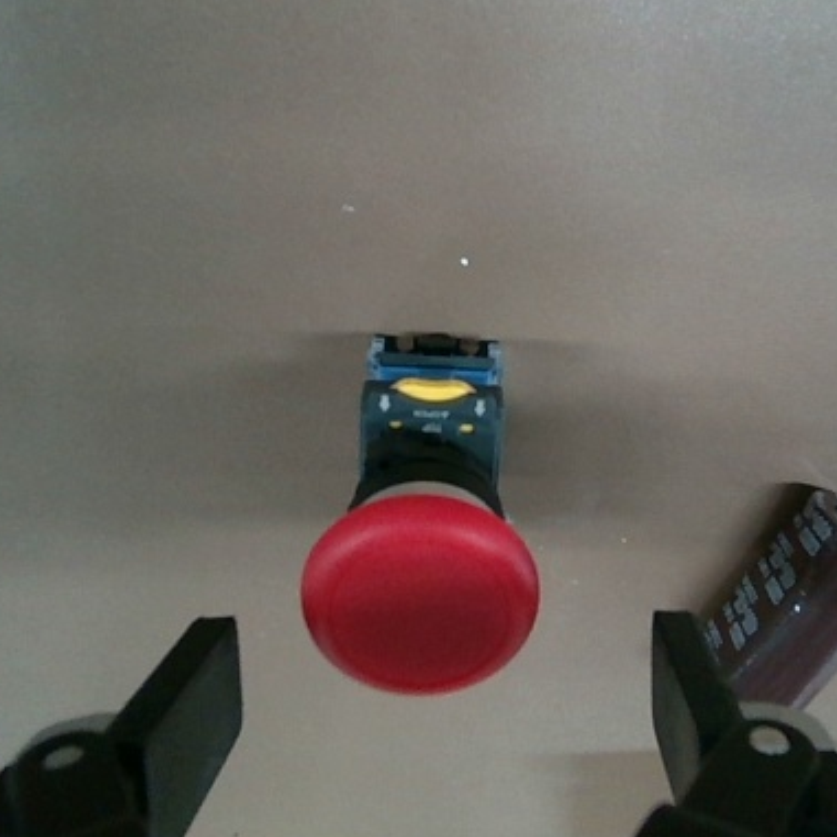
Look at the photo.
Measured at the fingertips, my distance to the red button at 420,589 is 3.4cm.
